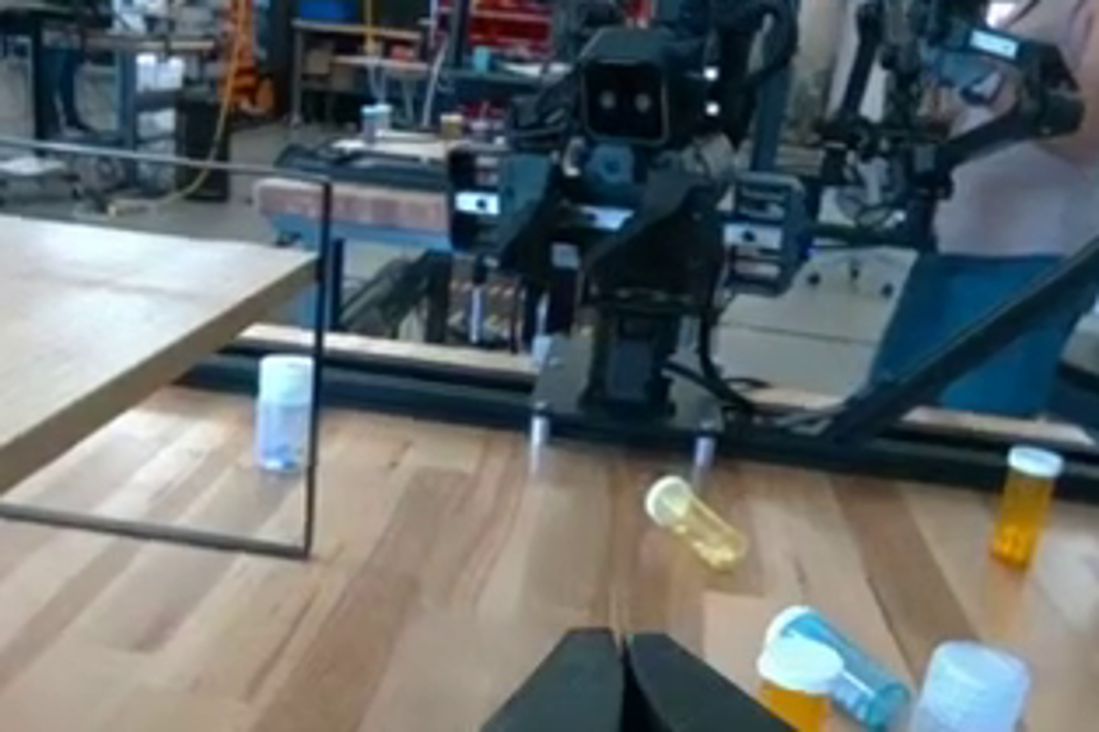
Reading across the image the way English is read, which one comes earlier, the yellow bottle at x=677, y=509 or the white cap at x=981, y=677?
the yellow bottle

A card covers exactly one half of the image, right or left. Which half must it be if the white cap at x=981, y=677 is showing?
left

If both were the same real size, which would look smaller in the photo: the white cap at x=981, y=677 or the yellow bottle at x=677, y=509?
the yellow bottle

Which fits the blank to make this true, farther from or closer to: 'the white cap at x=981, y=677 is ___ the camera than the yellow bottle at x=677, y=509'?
closer to

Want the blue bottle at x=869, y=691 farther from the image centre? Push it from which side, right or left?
left

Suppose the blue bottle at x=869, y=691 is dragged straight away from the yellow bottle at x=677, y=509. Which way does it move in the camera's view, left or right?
right

